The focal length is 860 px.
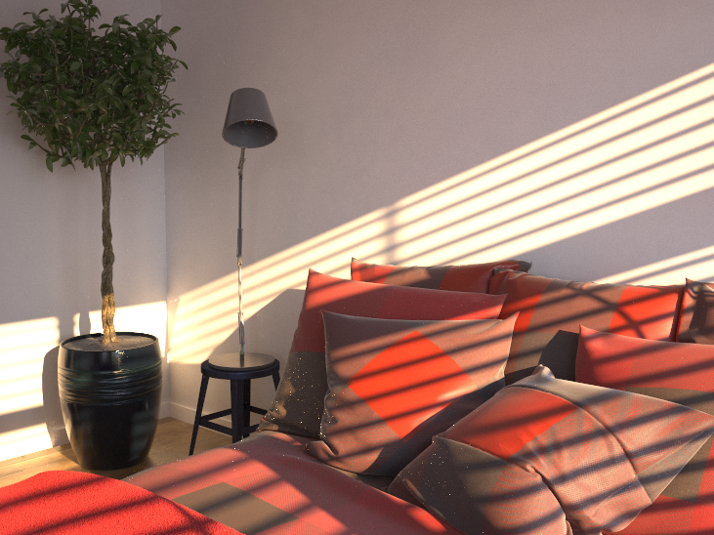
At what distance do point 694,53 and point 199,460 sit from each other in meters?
1.90

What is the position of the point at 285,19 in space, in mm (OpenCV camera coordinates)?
(-306, -1075, 3776)

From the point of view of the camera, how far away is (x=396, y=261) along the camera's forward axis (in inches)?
137

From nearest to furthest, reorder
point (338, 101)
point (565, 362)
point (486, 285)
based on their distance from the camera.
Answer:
point (565, 362) < point (486, 285) < point (338, 101)

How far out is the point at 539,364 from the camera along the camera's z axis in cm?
254

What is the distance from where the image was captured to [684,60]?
8.58 ft

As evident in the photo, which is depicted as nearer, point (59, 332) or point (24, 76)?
point (24, 76)

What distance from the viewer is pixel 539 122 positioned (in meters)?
2.98

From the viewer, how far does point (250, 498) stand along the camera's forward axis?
212 centimetres

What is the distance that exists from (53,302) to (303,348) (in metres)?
1.72

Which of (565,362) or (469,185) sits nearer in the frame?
(565,362)

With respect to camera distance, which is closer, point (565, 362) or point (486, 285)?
point (565, 362)

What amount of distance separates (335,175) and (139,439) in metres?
1.44

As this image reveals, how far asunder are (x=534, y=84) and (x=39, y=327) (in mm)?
2498

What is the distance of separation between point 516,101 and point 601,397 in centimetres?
135

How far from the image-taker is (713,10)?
2.54 m

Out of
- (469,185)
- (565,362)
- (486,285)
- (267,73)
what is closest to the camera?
(565,362)

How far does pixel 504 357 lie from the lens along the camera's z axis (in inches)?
100

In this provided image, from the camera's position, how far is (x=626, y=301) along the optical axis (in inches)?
99.5

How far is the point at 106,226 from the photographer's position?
3822 millimetres

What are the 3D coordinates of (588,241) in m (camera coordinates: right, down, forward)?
(0.79, -0.09, 2.89)

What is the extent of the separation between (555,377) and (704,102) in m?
0.96

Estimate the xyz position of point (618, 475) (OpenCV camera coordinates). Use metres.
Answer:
(0.59, 0.47, 1.90)
